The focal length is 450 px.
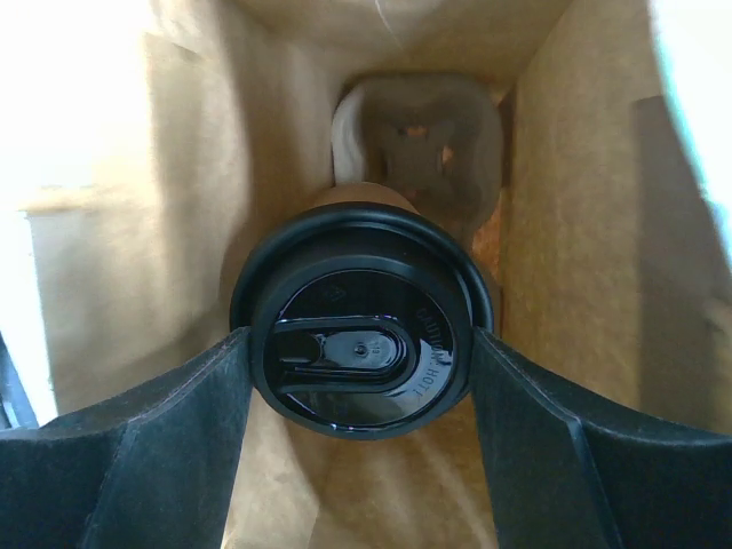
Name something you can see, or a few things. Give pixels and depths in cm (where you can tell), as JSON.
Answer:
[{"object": "takeout coffee cup", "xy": [360, 349], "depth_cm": 13.1}, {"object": "pulp cup carrier", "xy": [418, 143]}]

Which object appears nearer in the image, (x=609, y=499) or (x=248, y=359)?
(x=609, y=499)

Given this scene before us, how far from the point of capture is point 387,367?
13.2cm

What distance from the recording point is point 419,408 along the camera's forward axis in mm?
136

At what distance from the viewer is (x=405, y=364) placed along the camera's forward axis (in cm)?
13.2

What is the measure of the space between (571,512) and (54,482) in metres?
0.05

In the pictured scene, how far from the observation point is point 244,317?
5.56 inches

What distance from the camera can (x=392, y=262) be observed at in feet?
0.41

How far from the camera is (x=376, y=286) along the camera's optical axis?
0.13 m

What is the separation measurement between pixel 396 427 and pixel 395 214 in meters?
0.07

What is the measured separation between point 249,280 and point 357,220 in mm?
38

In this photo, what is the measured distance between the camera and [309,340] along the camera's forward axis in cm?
13.0

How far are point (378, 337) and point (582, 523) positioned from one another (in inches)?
3.41

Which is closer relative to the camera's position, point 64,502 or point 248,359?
point 64,502

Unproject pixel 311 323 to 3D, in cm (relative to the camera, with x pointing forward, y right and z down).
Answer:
(12.9, -1.6, 1.2)

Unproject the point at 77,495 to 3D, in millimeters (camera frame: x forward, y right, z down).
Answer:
(40, -26, 19)

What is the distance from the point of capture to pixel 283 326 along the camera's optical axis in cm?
12.8
